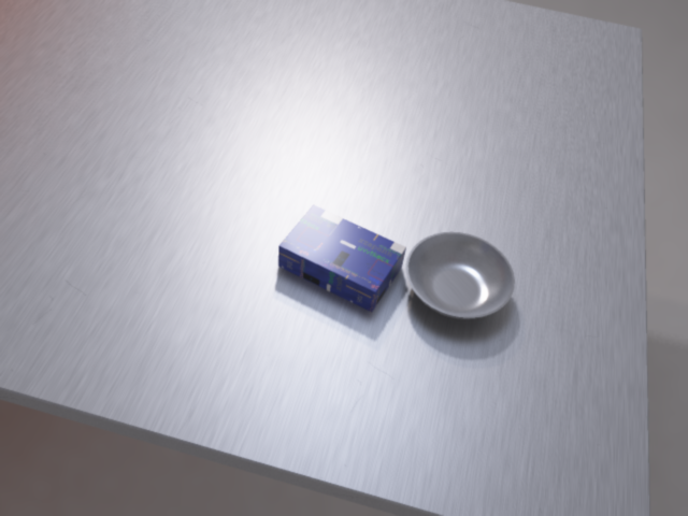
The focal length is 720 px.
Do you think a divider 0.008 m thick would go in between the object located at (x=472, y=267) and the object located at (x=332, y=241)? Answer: no
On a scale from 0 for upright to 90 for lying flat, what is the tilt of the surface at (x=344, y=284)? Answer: 1 deg
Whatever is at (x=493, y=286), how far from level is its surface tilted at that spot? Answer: 39 deg
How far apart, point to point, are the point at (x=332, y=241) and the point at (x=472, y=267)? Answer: 0.187 m
